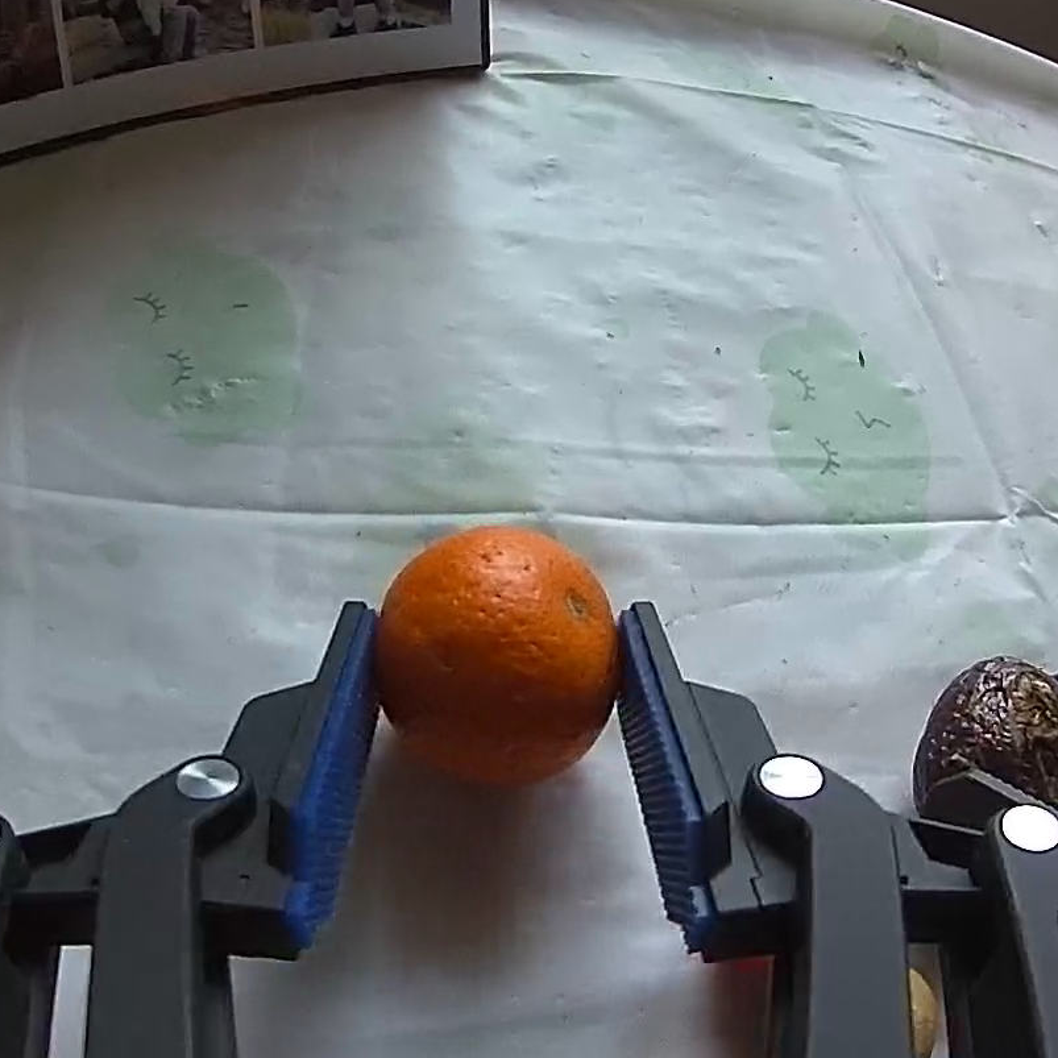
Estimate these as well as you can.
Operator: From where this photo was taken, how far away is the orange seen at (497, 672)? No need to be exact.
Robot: 0.10 m
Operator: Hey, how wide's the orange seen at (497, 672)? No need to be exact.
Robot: 0.03 m
